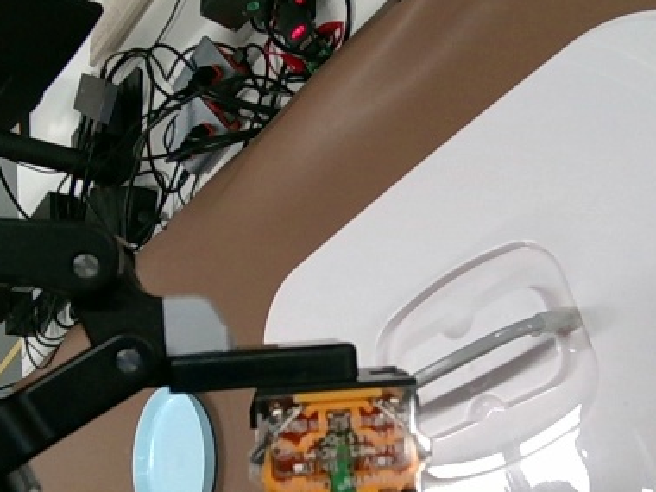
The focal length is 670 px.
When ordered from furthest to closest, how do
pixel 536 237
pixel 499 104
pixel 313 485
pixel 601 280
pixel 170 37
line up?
pixel 170 37
pixel 499 104
pixel 536 237
pixel 601 280
pixel 313 485

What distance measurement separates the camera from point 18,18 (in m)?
0.886

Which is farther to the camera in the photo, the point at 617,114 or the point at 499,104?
the point at 499,104

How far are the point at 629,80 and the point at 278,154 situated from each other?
19.50 inches

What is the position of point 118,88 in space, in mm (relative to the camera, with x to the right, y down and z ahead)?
(-349, -261, 1169)

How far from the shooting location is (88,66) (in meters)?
1.279

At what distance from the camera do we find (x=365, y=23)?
2.210 feet

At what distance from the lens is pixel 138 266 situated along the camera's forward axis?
3.203ft

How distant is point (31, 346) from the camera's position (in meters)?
1.285

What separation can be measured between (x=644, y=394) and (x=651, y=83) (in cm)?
12.8

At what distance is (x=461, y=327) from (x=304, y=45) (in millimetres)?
475

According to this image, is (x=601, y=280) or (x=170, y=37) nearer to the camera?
(x=601, y=280)

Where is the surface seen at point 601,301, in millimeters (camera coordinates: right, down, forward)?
(116, 23, 274)

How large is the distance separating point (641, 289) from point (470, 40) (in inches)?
13.71

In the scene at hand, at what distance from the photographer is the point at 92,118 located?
3.639 feet

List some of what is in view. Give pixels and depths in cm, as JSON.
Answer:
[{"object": "switch", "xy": [337, 454], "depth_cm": 13.1}]

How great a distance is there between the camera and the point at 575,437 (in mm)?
271

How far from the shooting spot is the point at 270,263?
0.732 meters
